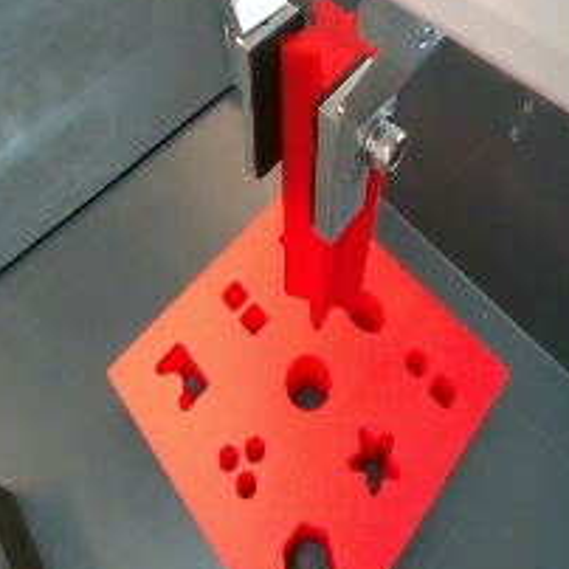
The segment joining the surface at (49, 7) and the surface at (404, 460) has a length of 46.7 centimeters.
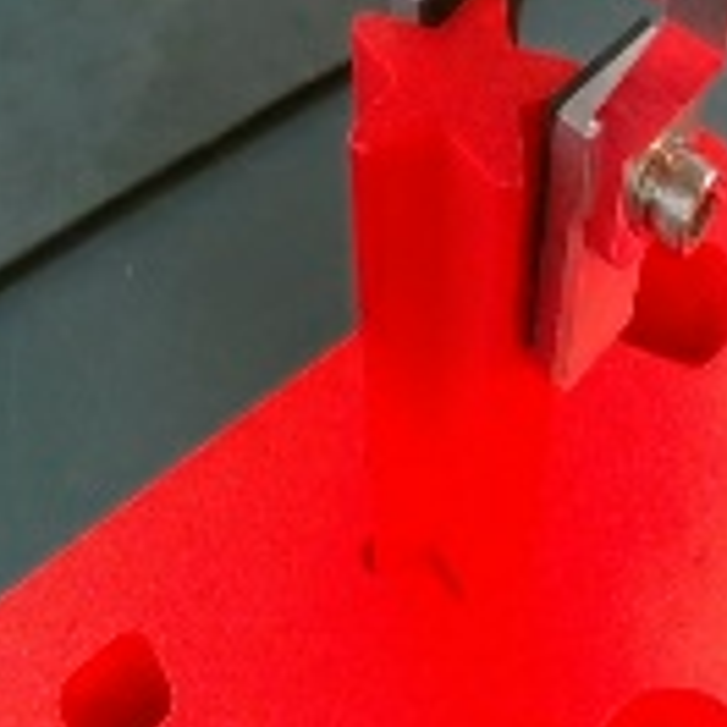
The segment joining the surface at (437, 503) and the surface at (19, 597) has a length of 8.6 centimeters.
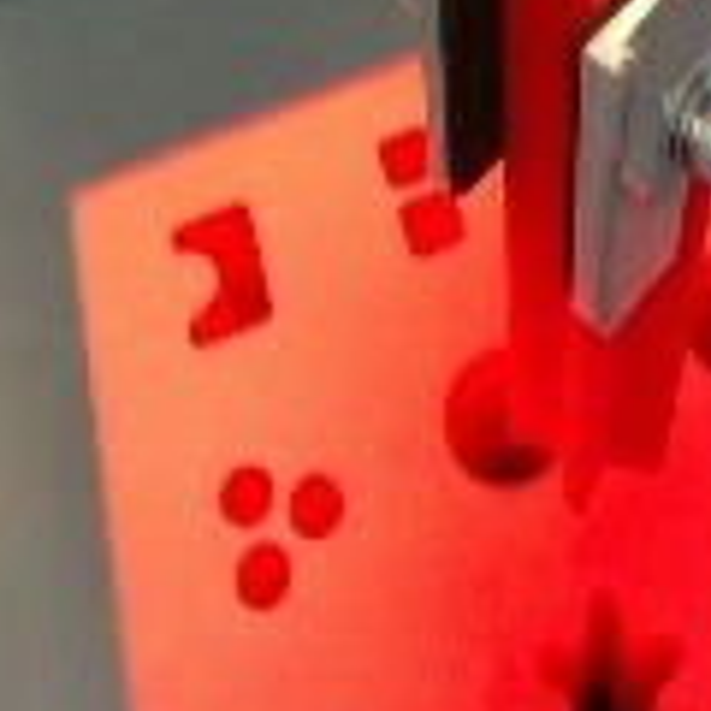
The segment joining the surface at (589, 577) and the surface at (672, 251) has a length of 10.8 centimeters.
